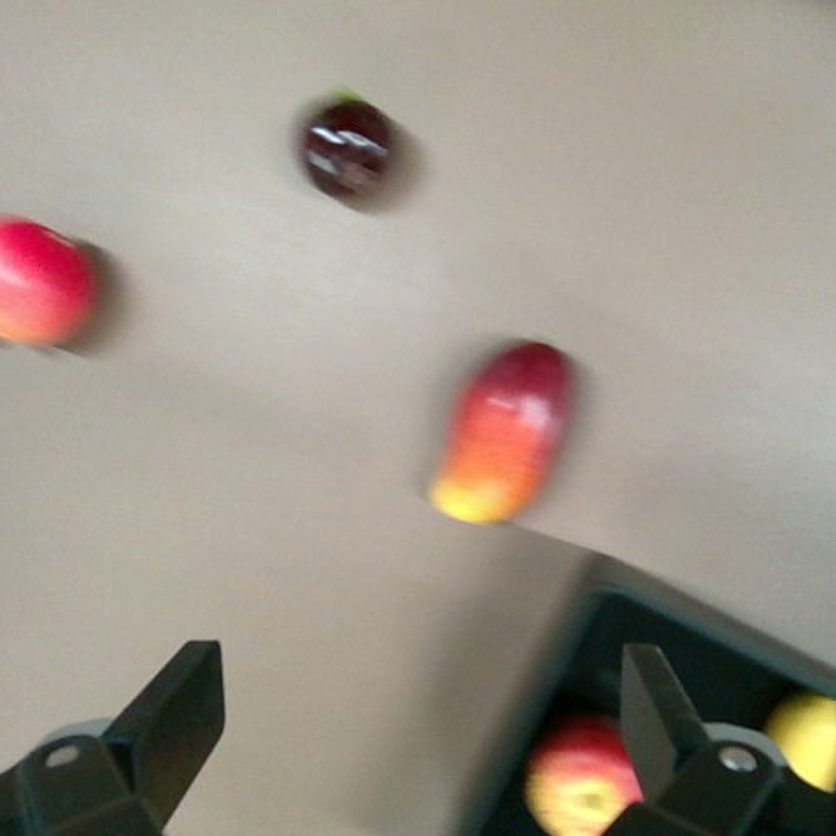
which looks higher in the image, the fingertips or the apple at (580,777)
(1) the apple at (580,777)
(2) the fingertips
(2) the fingertips

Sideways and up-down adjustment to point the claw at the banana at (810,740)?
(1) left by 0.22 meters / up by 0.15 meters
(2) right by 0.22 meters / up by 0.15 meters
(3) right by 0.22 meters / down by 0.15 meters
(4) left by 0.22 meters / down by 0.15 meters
(3) right by 0.22 meters / down by 0.15 meters

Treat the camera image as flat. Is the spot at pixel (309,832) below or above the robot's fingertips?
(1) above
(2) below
(2) below

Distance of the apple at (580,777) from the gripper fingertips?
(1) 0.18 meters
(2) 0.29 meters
(2) 0.29 meters

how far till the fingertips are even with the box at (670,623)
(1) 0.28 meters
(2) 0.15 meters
(1) 0.28 meters

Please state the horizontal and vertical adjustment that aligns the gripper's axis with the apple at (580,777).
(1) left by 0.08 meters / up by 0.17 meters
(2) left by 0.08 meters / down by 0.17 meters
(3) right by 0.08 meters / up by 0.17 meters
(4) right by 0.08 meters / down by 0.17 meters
(4) right by 0.08 meters / down by 0.17 meters

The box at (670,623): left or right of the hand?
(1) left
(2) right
(2) right

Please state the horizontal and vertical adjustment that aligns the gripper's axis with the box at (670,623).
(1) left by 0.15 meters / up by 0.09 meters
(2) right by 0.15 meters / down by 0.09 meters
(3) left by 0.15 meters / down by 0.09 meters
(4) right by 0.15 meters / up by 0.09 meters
(2) right by 0.15 meters / down by 0.09 meters

